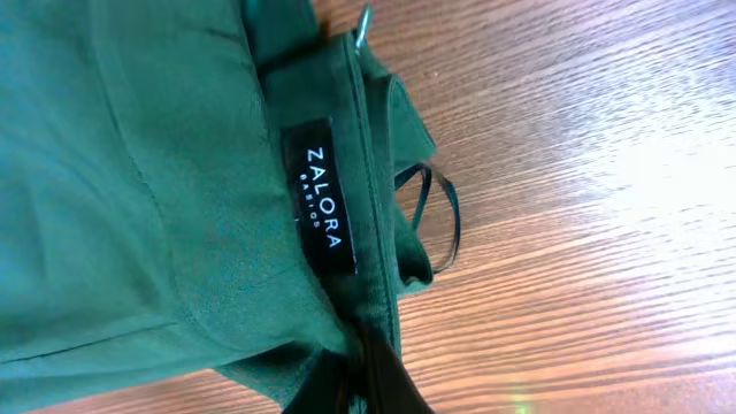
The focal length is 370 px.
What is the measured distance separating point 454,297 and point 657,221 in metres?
0.109

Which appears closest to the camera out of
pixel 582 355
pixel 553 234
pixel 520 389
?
pixel 553 234

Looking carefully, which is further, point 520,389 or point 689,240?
point 520,389

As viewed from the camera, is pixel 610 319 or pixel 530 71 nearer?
pixel 530 71

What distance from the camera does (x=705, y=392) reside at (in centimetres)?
25.5

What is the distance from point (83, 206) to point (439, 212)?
0.593 ft

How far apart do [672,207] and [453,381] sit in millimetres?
175

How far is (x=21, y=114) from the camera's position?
0.168m

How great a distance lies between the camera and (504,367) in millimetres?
254

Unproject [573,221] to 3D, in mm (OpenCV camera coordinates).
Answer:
(105, 8, 186)

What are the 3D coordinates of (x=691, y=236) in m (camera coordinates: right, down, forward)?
(0.165, 0.015, 0.187)

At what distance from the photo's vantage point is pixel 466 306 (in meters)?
0.224

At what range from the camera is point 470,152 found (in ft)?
0.558

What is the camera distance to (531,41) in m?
0.143

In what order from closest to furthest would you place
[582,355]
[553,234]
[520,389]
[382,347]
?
[382,347]
[553,234]
[582,355]
[520,389]

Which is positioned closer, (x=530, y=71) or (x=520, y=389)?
(x=530, y=71)

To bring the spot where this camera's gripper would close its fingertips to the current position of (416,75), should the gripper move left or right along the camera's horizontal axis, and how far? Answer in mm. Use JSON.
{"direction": "right", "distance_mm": 22}

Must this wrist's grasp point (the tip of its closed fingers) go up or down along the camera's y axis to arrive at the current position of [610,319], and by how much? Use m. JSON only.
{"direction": "down", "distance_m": 0.033}

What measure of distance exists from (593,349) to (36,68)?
334mm

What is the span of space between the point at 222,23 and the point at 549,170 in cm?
15.4

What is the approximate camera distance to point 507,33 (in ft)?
0.467

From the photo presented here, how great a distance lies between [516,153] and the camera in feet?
0.553

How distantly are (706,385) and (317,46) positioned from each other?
1.074ft

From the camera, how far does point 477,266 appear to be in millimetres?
206

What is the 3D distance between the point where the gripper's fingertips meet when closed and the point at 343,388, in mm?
33

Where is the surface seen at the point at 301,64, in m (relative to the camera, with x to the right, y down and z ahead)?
(-0.025, -0.055, 0.147)

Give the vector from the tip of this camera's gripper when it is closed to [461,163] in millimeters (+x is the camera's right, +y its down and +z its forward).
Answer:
(45, -54, 78)
